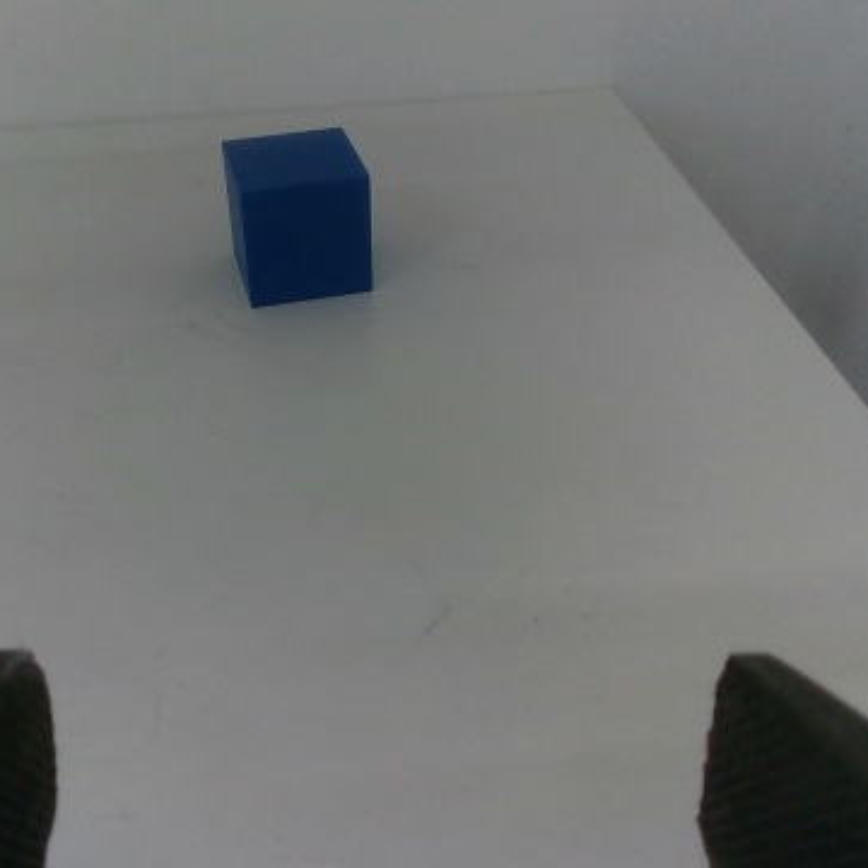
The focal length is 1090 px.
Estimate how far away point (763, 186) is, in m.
0.674
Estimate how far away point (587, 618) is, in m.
0.303
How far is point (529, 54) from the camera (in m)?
0.616
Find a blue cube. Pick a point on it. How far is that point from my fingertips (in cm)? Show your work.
Where the fingertips would meet: pixel (386, 722), depth ~ 11.9 cm
Blue cube: pixel (302, 225), depth ~ 42.8 cm
Ahead = object depth - fingertip depth = 42.8 - 11.9 = 30.9 cm
Right of the fingertips ~ -1.6 cm
Down from the fingertips ~ -11.2 cm
Total distance = sqrt(ahead**2 + right**2 + down**2) = sqrt(30.9**2 + (-1.6)**2 + (-11.2)**2) = 32.9 cm
